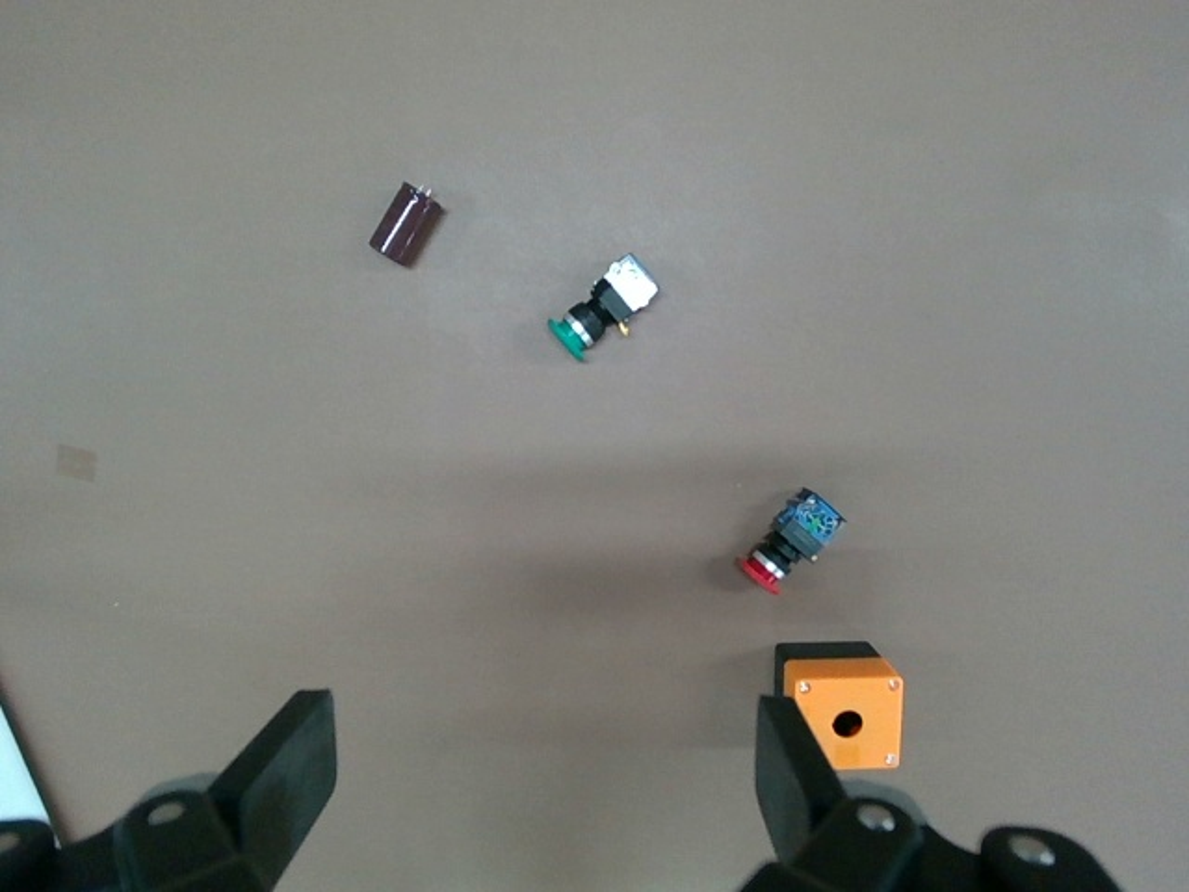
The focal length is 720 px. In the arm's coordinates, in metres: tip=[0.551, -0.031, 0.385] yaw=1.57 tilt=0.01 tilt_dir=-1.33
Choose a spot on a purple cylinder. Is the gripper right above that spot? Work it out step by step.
Purple cylinder: at (411, 218)
Going straight down, the gripper lands at: (587, 466)
Offset right in the image ≈ -0.119 m
Offset up in the image ≈ 0.180 m
Image right, in the arm's axes = (cos(yaw), sin(yaw)) = (cos(1.57), sin(1.57)) = (0.001, 1.000)
Image up, in the arm's axes = (-sin(yaw), cos(yaw)) = (-1.000, 0.001)
Move = offset right × image right + offset up × image up = -0.119 × (0.001, 1.000) + 0.180 × (-1.000, 0.001) = (-0.180, -0.119) m
New position = tip + move = (0.551, -0.031) + (-0.180, -0.119) = (0.371, -0.150) m
Distance to move = √((-0.180)² + (-0.119)²) = 0.216 m
Lined up (within 0.02 m)? 0.216 ≥ 0.02, so no
